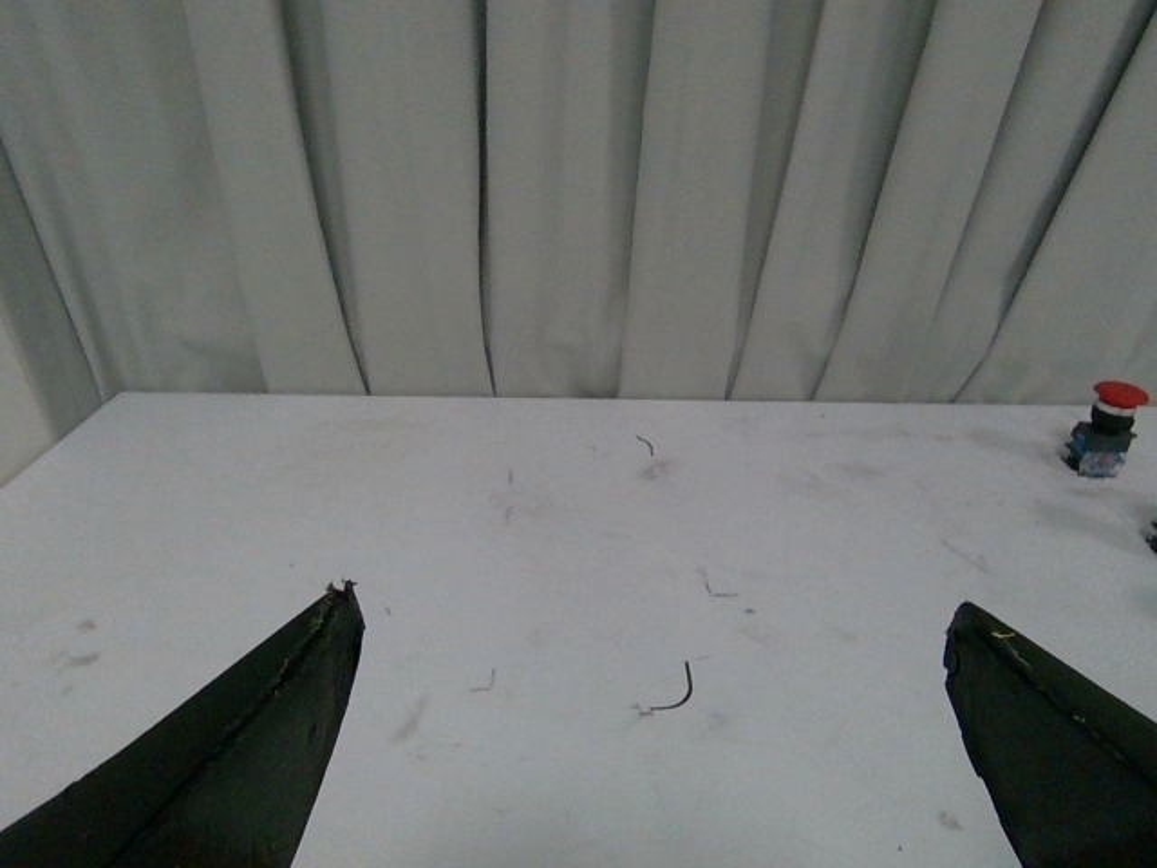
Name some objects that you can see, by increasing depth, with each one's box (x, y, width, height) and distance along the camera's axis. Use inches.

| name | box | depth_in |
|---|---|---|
| red emergency stop button | [1094, 382, 56, 28] | 22.8 |
| gray curtain | [0, 0, 1157, 477] | 22.8 |

